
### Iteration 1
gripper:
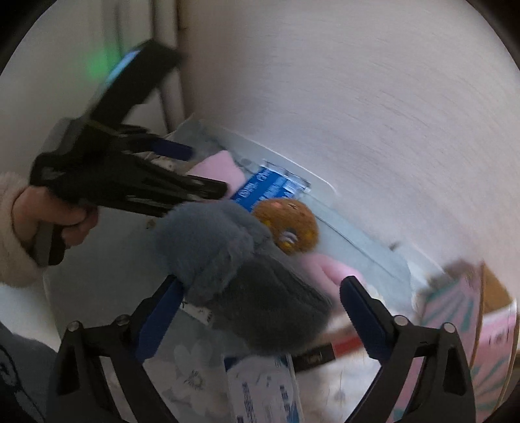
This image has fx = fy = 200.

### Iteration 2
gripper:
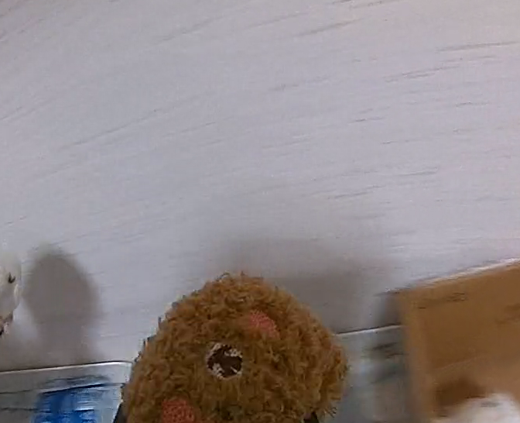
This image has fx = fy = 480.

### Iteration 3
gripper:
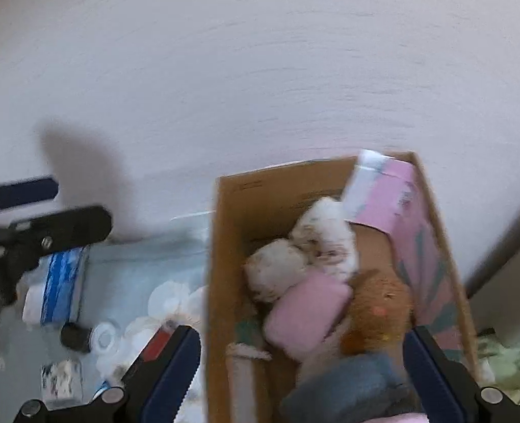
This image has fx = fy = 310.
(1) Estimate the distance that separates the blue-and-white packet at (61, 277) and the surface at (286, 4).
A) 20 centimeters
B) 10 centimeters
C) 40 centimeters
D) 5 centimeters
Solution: C
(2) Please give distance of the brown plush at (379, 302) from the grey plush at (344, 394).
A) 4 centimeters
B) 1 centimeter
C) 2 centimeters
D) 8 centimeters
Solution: D
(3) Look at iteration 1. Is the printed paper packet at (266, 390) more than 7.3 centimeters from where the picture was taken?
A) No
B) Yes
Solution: B
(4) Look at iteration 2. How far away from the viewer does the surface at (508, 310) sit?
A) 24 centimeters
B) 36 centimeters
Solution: A
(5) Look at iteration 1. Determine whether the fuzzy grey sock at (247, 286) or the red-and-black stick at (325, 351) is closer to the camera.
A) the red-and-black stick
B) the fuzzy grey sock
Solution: B
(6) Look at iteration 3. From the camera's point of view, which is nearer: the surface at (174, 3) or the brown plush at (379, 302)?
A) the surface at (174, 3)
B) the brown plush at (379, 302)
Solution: A
